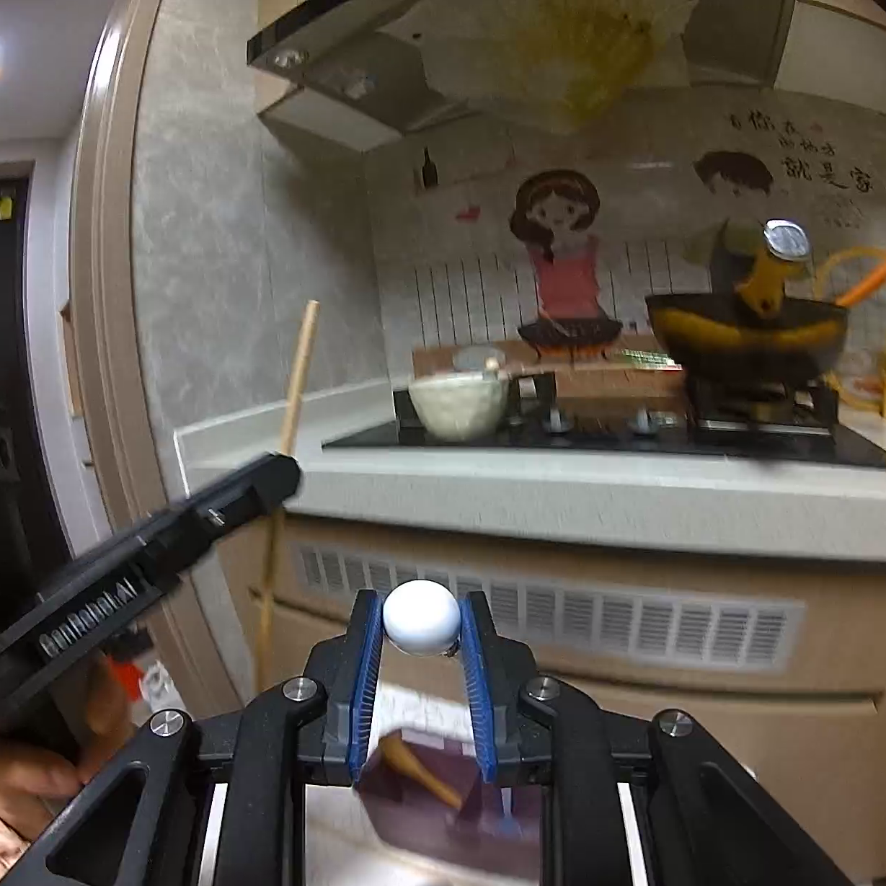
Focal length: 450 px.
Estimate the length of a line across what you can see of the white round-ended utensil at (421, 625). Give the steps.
Physical size ~ 2.1 cm
Edges: (421, 579), (421, 656)
Apparent size = 656 - 579 = 77 px
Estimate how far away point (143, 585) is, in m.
0.109
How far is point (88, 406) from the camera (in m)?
0.546
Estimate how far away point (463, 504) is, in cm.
38.7
